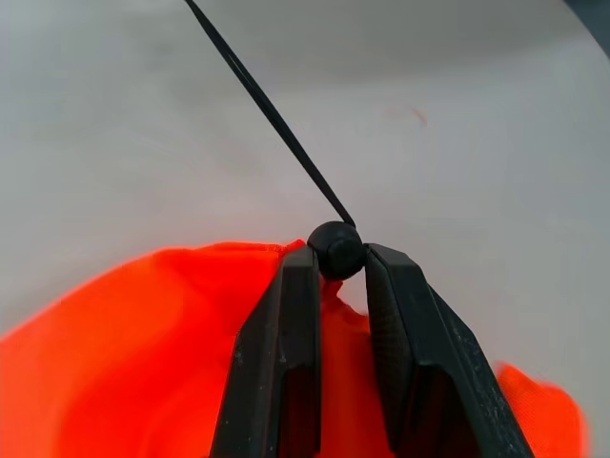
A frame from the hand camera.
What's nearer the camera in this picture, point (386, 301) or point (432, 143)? Point (386, 301)
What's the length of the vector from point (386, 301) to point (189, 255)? Approx. 59 mm
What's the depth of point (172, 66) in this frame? Approx. 169 mm
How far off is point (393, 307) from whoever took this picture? Approx. 70 mm
